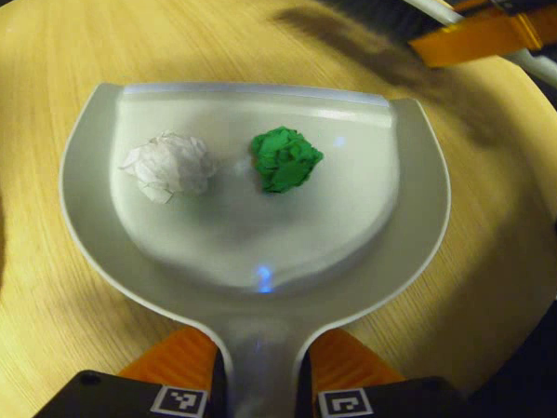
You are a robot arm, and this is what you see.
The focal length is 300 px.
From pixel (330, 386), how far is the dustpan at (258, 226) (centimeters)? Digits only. 10.3
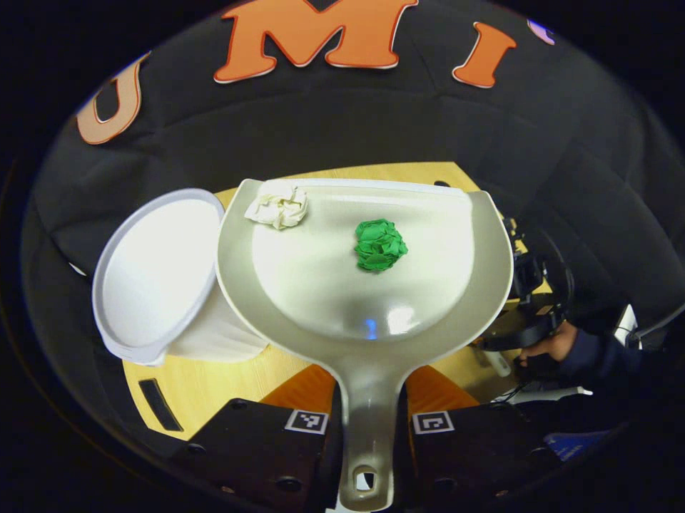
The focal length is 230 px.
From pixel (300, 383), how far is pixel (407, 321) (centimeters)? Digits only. 8.8
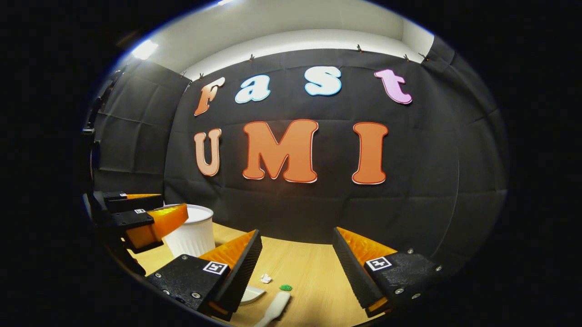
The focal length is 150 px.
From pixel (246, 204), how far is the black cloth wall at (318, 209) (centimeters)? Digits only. 34.7
